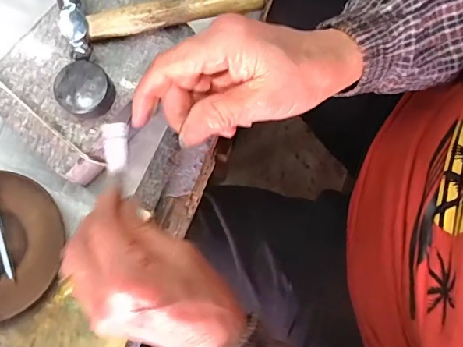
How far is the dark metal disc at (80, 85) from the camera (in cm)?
32.7
